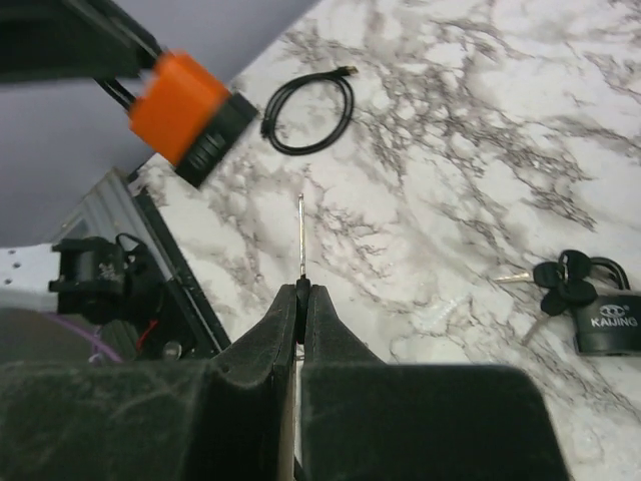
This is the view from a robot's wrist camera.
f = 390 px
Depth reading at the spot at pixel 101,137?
about 65.2 cm
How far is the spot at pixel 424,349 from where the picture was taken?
about 39.9 cm
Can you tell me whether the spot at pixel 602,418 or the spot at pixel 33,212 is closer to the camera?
the spot at pixel 602,418
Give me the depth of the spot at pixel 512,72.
about 47.2 cm
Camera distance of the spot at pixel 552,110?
about 43.7 cm
